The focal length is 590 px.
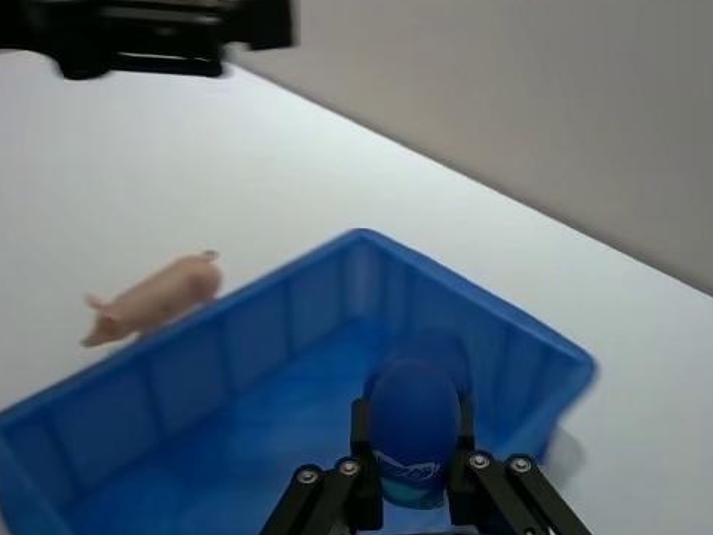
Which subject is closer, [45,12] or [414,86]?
[45,12]

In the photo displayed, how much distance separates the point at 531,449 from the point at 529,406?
0.070 meters

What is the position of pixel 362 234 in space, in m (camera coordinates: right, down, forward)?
(0.004, -0.021, 0.379)

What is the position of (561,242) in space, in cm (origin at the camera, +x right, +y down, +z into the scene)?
(18.0, -2.2, 50.3)

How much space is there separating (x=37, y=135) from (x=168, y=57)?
521 millimetres

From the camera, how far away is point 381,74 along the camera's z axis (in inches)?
24.99

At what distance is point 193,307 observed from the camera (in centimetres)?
39.5

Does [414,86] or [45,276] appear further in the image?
[414,86]

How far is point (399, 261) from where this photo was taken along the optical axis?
14.31 inches

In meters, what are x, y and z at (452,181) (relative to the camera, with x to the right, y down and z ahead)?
(0.097, -0.086, 0.582)

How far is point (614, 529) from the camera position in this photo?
0.979 feet

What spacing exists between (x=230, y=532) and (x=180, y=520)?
1.04 inches

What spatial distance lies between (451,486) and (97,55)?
0.165m

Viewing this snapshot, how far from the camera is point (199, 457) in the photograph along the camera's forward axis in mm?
322

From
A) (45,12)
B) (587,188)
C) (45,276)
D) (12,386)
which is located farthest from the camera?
(587,188)

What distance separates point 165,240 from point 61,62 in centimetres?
32.4

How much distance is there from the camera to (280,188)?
0.562m

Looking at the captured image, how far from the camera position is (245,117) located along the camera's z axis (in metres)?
0.672

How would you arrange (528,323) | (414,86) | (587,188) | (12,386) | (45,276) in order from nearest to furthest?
(528,323)
(12,386)
(45,276)
(587,188)
(414,86)

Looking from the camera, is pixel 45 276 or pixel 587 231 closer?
pixel 45 276

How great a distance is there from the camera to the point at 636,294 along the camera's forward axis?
1.478 ft

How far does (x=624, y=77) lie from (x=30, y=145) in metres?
0.568

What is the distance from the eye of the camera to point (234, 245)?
0.496 m
